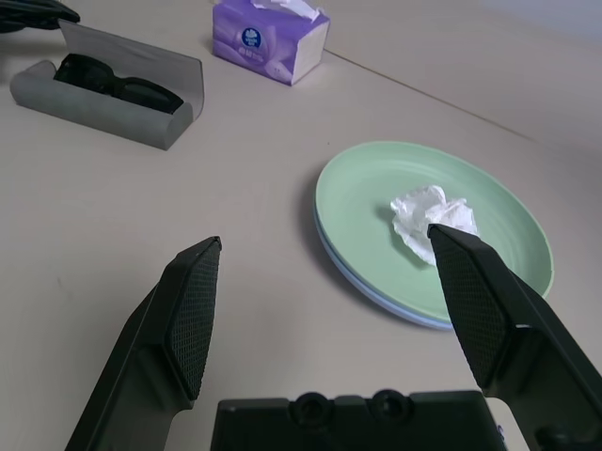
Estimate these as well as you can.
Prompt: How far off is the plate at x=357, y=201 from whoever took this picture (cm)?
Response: 32.9 cm

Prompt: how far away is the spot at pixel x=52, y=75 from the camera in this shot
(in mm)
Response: 370 mm

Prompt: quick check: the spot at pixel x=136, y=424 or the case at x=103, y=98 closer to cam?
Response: The spot at pixel x=136, y=424

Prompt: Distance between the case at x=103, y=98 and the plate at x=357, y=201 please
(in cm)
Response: 25.3 cm

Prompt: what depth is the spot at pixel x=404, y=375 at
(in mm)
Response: 241 mm

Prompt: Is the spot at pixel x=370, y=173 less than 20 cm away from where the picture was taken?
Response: No

